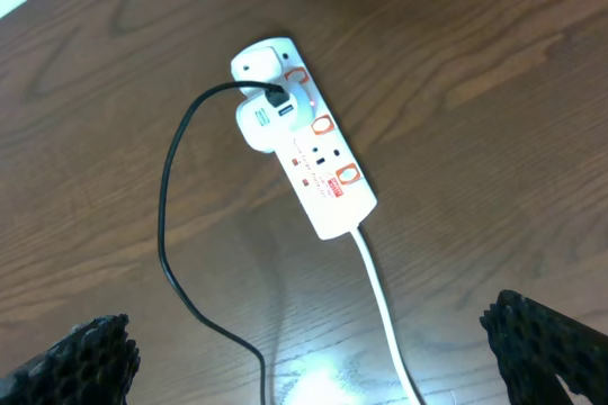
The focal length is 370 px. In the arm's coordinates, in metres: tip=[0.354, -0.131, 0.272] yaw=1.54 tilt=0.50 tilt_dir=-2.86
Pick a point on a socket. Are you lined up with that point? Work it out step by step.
Socket: at (314, 158)
Where the gripper would land: (341, 248)
Offset right in the image ≈ -0.024 m
Offset up in the image ≈ 0.088 m
Image right, in the arm's axes = (cos(yaw), sin(yaw)) = (cos(1.54), sin(1.54)) = (0.031, 1.000)
Image up, in the arm's axes = (-sin(yaw), cos(yaw)) = (-1.000, 0.031)
Move = offset right × image right + offset up × image up = -0.024 × (0.031, 1.000) + 0.088 × (-1.000, 0.031) = (-0.089, -0.021) m
Target = tip + move = (0.354, -0.131) + (-0.089, -0.021) = (0.265, -0.152) m
Distance to move = √((-0.089)² + (-0.021)²) = 0.091 m
Lined up (within 0.02 m)? 0.091 ≥ 0.02, so no
